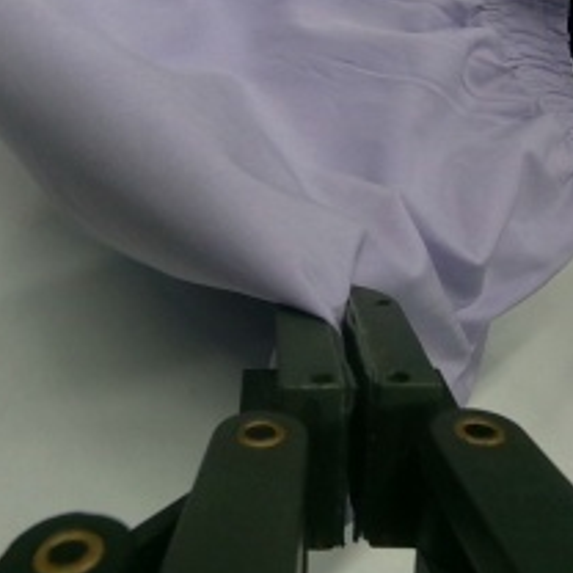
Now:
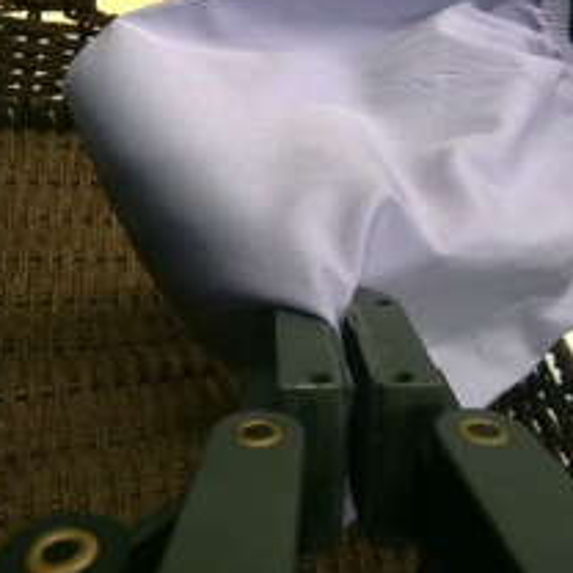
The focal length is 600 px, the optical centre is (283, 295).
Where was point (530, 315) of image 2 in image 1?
moved
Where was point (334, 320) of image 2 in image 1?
moved
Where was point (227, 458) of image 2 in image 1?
on the gripper
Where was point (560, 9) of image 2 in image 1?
moved
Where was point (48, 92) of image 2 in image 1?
out of view
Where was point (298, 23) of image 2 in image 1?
out of view
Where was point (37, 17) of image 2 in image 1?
out of view
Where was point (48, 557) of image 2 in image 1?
on the gripper
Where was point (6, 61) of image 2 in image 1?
out of view
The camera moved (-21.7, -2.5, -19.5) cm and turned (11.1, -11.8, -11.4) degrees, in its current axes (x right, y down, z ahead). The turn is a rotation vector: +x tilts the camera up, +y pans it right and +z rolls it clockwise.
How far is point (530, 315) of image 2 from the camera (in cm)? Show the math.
Match in image 1: it moved, so can't triangulate
Depth by eye ≈ 16.0 cm
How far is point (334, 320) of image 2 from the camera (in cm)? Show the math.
Match in image 1: it moved, so can't triangulate
Depth by eye ≈ 10.2 cm
